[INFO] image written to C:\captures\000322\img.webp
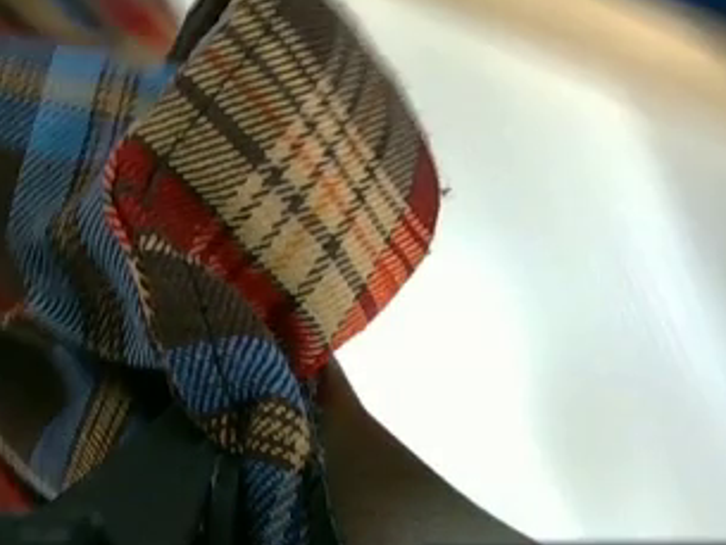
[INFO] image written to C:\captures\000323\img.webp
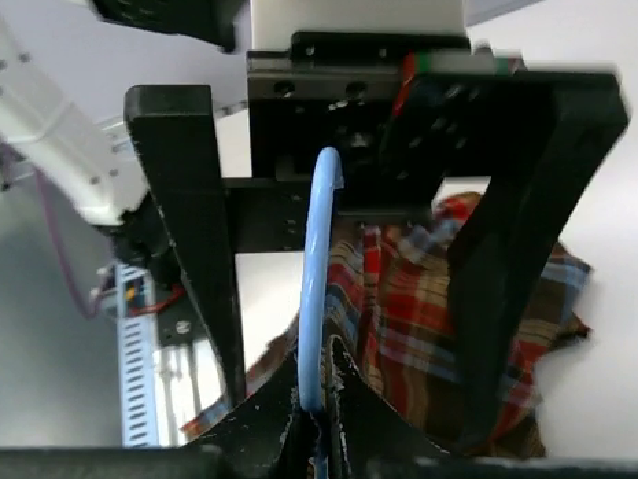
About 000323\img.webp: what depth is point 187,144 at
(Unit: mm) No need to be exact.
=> It's roughly 142 mm from the lens.
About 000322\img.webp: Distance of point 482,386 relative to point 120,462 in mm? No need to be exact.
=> approx 383 mm
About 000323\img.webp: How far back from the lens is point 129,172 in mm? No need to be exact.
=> Roughly 513 mm.
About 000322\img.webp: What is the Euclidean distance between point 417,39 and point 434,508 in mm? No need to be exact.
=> Best guess: 411 mm.
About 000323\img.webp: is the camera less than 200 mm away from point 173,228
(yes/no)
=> Yes
